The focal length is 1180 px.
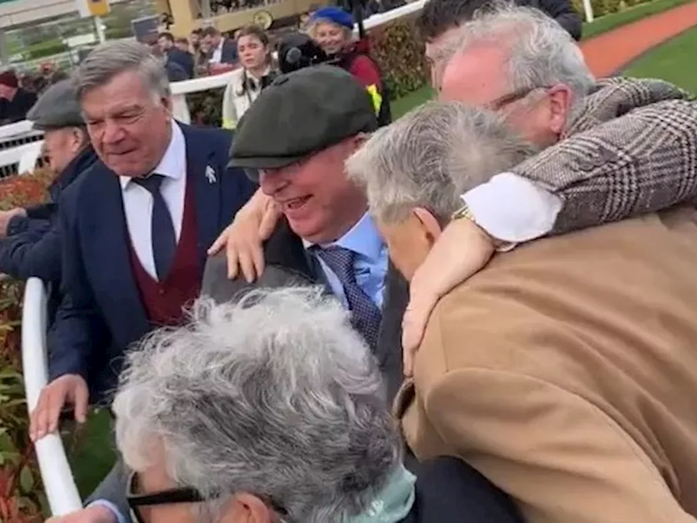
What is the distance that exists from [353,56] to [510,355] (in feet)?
21.0

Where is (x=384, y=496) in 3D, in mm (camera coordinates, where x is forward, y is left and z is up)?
(1823, -56, -363)

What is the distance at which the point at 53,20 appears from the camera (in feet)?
96.1

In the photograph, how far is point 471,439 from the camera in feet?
5.95

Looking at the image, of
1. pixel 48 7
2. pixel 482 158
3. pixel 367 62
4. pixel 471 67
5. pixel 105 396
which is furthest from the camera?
pixel 48 7

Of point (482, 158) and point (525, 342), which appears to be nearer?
point (525, 342)

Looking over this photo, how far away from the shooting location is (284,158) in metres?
3.02

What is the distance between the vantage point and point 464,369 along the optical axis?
1.80 m

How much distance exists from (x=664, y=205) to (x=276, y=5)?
36.8m

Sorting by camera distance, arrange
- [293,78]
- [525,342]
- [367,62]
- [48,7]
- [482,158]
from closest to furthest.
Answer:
[525,342]
[482,158]
[293,78]
[367,62]
[48,7]

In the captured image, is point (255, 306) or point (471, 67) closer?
point (255, 306)

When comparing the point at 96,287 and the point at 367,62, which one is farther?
the point at 367,62

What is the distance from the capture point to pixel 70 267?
13.2 feet

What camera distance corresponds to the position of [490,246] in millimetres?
2040

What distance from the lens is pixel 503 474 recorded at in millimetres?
1825

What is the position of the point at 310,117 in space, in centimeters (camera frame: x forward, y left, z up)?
(307, 10, 37)

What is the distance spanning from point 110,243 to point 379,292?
118 cm

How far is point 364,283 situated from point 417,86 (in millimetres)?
16233

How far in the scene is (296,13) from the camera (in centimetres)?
3665

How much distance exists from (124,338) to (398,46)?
15420 mm

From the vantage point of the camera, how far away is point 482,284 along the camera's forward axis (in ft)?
6.33

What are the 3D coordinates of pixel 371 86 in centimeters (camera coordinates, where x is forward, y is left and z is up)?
(707, -14, 105)

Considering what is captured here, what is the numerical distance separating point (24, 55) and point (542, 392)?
82.1 ft
